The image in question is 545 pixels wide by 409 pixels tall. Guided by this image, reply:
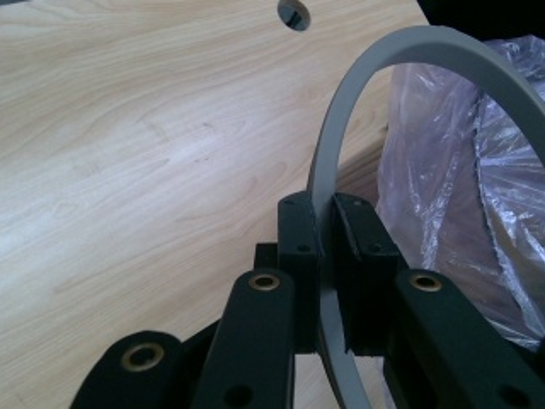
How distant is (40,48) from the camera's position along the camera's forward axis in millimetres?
350

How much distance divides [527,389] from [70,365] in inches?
13.61

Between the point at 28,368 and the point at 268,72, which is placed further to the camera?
the point at 268,72

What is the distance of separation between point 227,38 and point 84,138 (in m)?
0.20

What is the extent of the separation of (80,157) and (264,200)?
18.3 centimetres

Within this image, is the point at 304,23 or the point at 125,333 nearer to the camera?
the point at 125,333

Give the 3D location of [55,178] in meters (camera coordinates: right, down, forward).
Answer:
(-0.191, -0.023, 0.333)

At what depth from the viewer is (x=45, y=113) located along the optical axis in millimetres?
340

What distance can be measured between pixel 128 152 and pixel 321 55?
280mm

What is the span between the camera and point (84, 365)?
1.025ft

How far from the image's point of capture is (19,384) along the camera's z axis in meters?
0.29

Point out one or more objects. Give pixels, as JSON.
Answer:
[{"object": "ring", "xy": [440, 46]}, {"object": "bag", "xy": [455, 171]}]

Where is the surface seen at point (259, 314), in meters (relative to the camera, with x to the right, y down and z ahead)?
(-0.002, 0.019, 0.064)

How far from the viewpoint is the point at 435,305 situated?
0.06m

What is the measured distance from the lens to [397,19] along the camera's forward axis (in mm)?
565

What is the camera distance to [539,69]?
0.783 feet

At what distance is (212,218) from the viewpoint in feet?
1.25

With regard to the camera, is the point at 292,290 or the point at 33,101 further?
the point at 33,101
